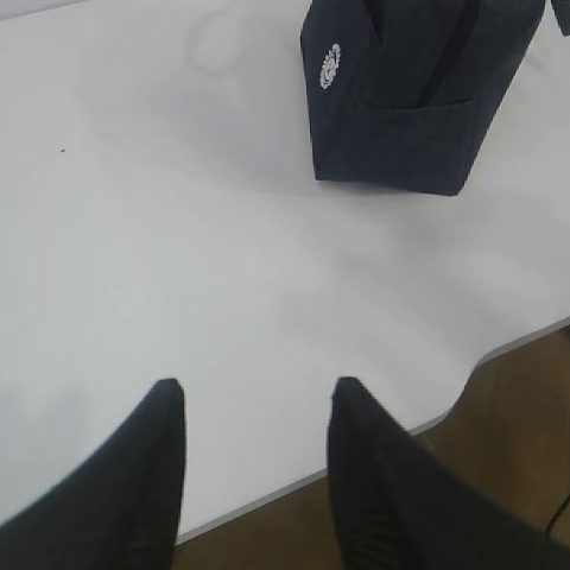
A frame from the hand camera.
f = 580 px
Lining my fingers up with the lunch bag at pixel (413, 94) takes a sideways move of 111 mm right.
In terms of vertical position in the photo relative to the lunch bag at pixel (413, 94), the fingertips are further down.
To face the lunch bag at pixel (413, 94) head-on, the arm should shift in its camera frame up.
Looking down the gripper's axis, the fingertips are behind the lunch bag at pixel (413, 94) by 320 mm.
